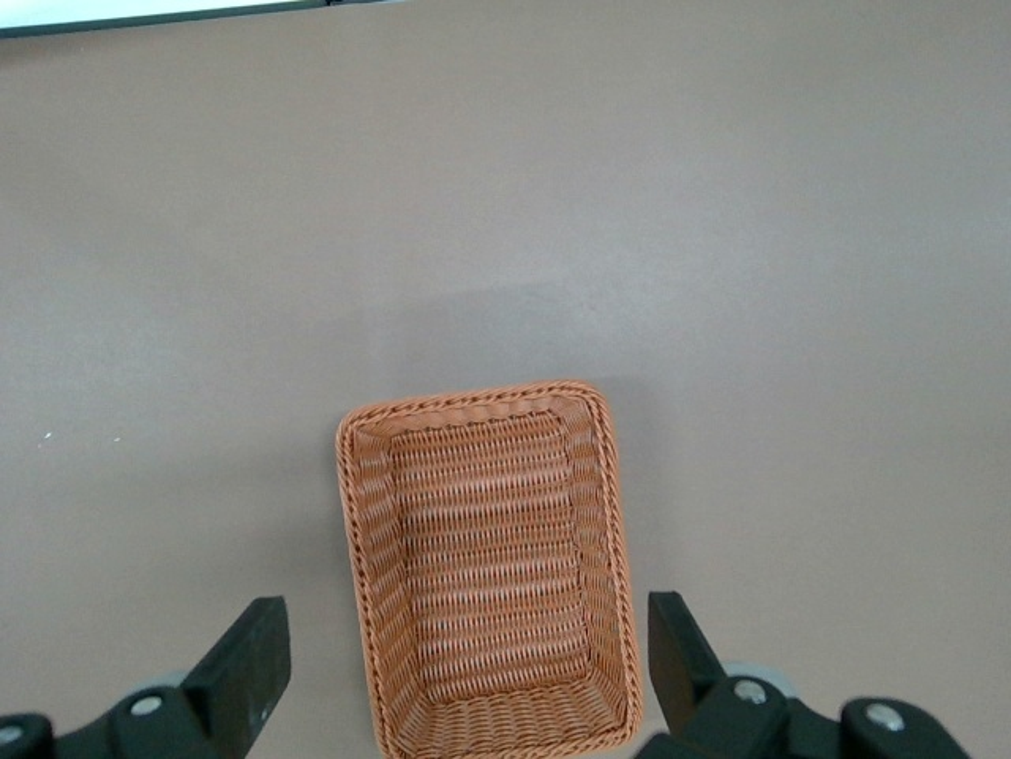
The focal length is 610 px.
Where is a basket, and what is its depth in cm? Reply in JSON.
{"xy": [482, 509], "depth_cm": 59.8}
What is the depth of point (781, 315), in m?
0.593
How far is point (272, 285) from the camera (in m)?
0.591
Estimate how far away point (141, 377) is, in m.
0.595
